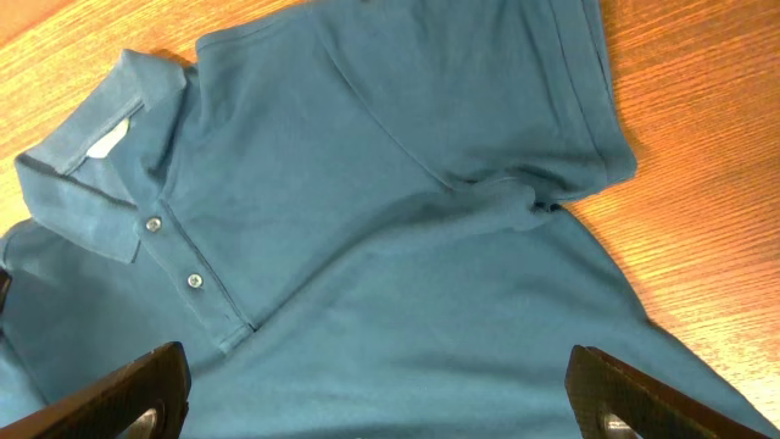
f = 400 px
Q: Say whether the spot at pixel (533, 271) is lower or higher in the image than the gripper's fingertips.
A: Higher
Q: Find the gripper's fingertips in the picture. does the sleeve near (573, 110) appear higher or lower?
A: Higher
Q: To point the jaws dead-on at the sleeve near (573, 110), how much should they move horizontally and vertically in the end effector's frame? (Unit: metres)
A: 0.127 right, 0.027 up
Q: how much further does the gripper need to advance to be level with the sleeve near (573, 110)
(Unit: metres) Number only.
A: 0.205
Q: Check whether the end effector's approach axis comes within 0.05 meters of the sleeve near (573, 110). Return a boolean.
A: False
